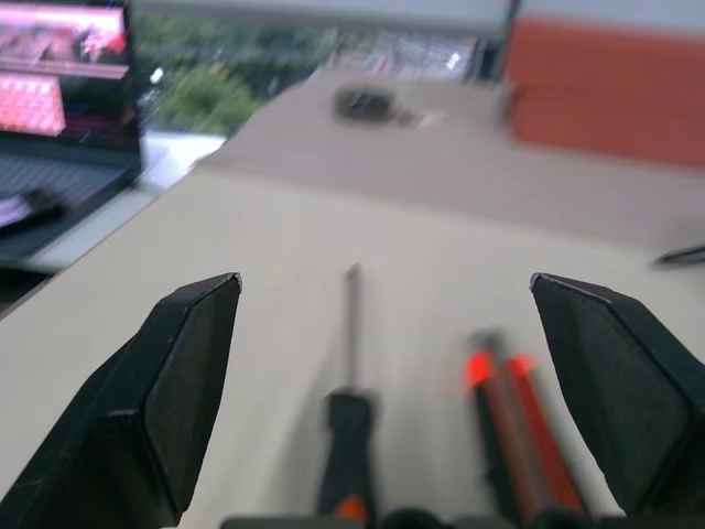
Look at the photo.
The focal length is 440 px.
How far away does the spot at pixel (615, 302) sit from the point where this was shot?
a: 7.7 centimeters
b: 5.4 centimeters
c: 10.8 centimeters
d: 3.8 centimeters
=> a
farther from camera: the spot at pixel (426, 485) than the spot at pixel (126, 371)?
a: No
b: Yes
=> b
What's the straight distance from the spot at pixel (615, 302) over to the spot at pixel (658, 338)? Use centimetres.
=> 1.0 centimeters
